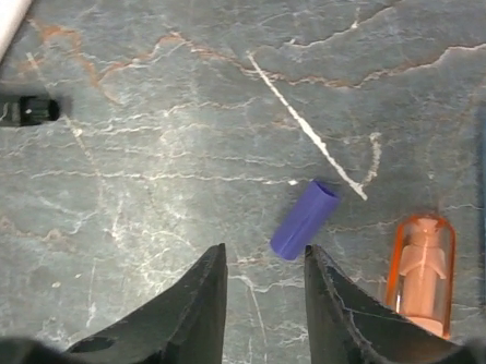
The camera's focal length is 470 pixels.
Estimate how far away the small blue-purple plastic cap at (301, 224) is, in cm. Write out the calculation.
Real span ≈ 3.2 cm
Edge pixels: (280, 255), (327, 188)
Apparent span = sqrt((327 - 280)^2 + (255 - 188)^2) = 82 px
Depth = focal length * real span / apparent span = 470 * 3.2 / 82 = 18.3 cm
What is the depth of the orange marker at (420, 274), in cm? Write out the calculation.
Real span ≈ 2.1 cm
Edge pixels: (390, 272), (452, 277)
Apparent span = sqrt((452 - 390)^2 + (277 - 272)^2) = 62 px
Depth = focal length * real span / apparent span = 470 * 2.1 / 62 = 15.9 cm
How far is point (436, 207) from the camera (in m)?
0.174
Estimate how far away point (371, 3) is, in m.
0.163
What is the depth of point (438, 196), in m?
0.173
